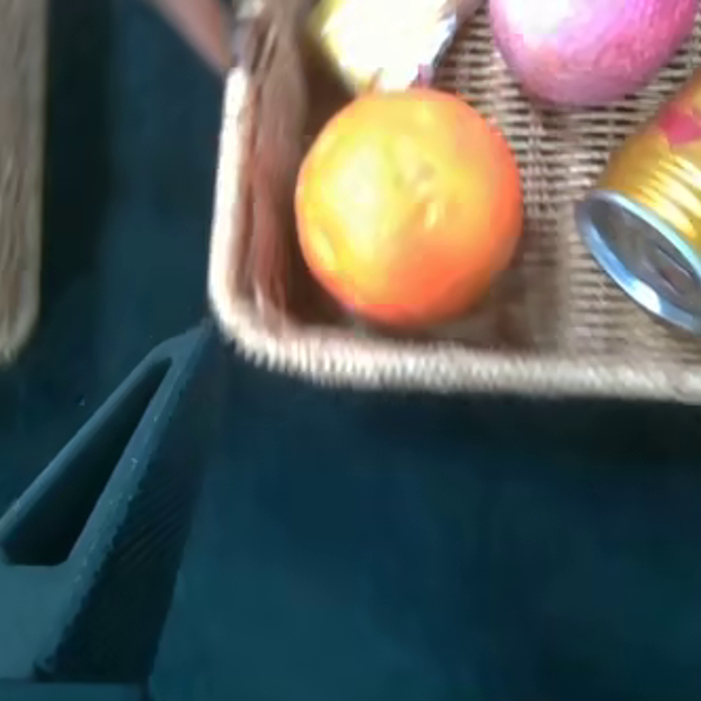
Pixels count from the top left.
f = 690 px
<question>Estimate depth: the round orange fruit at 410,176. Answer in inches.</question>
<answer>Roughly 7 in</answer>
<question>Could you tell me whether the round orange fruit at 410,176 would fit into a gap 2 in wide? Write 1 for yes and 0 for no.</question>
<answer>0</answer>
